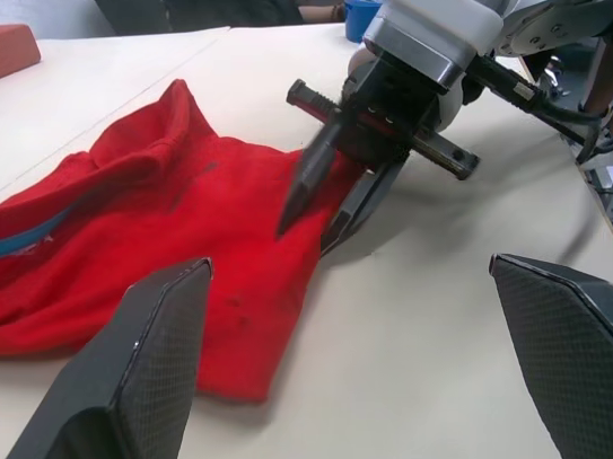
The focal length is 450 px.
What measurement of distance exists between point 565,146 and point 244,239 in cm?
22.5

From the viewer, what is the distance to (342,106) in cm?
23.1

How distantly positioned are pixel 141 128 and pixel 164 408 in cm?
27.1

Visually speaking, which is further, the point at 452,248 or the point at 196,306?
the point at 452,248

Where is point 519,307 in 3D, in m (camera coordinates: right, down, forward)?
(0.044, 0.016, 0.091)

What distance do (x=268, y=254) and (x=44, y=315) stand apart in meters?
0.096

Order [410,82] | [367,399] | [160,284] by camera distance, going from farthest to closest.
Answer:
1. [410,82]
2. [367,399]
3. [160,284]

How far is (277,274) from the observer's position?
0.193m

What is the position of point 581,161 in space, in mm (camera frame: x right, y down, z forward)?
(166, -41, 268)

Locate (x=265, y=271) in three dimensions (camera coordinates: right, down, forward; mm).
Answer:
(-18, 18, 195)

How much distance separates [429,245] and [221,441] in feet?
0.429

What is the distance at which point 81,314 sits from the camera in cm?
18.2

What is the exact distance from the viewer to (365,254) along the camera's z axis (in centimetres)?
21.7

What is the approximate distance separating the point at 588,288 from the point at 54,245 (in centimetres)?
22.9

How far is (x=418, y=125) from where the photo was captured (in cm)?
21.3

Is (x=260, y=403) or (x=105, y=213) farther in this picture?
(x=105, y=213)

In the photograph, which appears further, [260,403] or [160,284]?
[260,403]

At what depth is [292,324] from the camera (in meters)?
0.179

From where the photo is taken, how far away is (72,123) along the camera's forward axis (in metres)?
0.423

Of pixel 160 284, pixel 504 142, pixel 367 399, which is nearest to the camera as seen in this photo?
pixel 160 284

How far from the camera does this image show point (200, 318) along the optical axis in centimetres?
9.2

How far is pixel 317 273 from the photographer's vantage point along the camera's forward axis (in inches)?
8.24

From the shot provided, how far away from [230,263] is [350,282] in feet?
0.181
